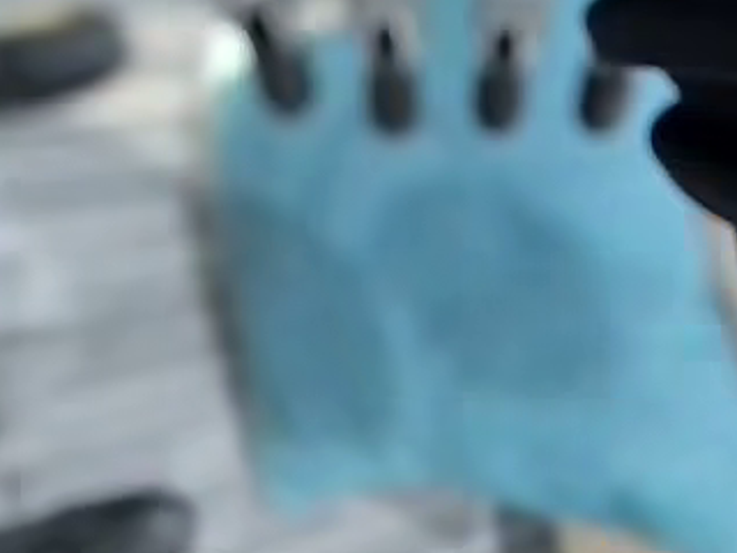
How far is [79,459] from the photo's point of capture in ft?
2.08

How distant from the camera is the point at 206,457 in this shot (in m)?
0.67

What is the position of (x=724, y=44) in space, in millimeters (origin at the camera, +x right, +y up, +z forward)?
(32, 21, 61)

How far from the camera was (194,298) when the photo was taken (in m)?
0.65

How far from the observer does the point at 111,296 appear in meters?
0.63

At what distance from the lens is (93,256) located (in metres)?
0.62

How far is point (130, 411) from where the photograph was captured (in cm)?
64.2

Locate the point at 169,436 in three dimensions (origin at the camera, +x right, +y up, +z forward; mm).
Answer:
(-165, -136, 653)

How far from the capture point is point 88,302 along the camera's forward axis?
62.7 centimetres

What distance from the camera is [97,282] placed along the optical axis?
62.7 cm

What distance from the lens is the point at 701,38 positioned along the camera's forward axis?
2.44 inches

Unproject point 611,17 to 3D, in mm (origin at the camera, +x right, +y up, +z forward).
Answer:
(25, 27, 71)
